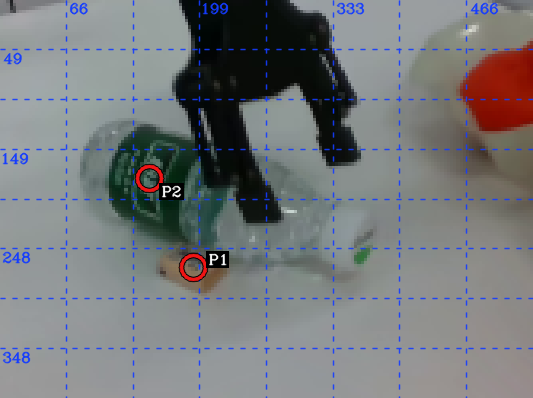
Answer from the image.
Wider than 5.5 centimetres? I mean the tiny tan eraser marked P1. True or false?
false
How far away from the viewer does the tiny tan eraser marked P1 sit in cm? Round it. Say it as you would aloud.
forty-two centimetres
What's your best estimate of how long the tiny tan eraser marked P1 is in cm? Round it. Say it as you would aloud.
three centimetres
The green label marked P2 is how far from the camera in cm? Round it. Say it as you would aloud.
forty-four centimetres
